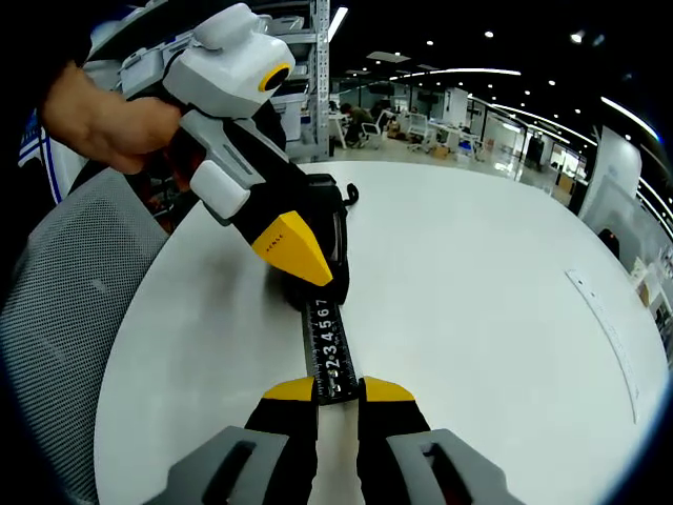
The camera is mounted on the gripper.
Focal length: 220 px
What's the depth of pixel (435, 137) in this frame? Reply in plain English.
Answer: In this image, the depth of pixel (435, 137) is roughly 148.6 inches.
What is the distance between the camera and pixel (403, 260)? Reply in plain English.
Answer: The picture puts pixel (403, 260) at a depth of 8.6 inches.
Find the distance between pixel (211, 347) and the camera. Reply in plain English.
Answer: The range from the camera to pixel (211, 347) is 5.5 inches.
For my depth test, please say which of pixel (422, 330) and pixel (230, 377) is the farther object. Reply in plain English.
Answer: When pixel (422, 330) and pixel (230, 377) are compared by camera distance, the farther is pixel (422, 330).
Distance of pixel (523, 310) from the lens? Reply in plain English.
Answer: Seen from the camera, pixel (523, 310) lies at a depth of 6.5 inches.
